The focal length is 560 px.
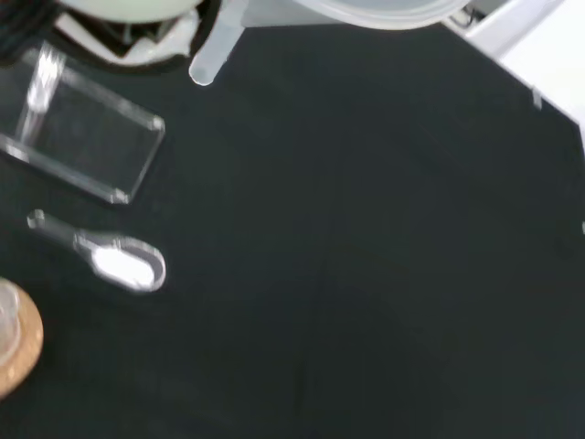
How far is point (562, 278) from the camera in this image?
78.8 centimetres

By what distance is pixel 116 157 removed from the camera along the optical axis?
1.581ft

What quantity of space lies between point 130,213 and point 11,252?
0.096m

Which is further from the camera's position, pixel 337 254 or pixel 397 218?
pixel 397 218

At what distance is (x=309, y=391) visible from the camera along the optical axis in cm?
48.4

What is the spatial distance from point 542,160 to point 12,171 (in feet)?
2.568

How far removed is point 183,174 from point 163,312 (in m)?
0.135

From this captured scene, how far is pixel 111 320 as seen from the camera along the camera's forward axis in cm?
41.8

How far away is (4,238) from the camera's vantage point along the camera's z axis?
1.321 ft

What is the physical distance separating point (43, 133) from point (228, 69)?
8.60 inches

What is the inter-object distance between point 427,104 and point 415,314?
0.334m

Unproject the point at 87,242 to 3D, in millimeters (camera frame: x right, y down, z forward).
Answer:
(-160, 17, 433)

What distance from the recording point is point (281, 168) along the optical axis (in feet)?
1.911

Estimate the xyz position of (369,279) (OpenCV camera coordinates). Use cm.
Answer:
(7.8, 6.2, 58.3)

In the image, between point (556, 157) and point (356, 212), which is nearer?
point (356, 212)

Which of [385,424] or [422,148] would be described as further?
[422,148]

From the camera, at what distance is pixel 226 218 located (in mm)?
516

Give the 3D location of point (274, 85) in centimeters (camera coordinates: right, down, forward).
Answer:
(-2.3, -15.3, 63.5)

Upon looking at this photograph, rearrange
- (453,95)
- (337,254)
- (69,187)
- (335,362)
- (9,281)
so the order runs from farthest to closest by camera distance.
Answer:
(453,95) > (337,254) > (335,362) > (69,187) > (9,281)

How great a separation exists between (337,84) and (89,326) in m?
0.433

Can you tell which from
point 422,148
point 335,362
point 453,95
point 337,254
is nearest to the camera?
point 335,362

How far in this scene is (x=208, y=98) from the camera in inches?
22.49

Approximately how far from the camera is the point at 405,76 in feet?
2.605
